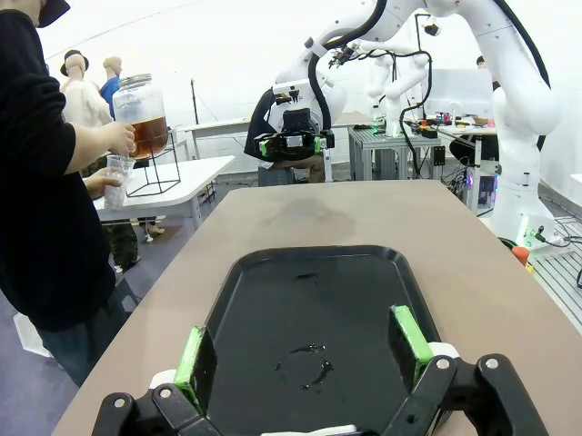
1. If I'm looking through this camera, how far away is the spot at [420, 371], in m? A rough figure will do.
0.10 m
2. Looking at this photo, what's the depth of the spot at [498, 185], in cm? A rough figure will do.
72 cm
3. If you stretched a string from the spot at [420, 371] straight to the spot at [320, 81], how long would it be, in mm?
732 mm
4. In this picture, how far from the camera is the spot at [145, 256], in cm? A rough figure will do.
256 cm
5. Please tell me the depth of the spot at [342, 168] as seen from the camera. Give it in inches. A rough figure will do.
151 in
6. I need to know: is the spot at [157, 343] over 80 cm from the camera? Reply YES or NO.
NO
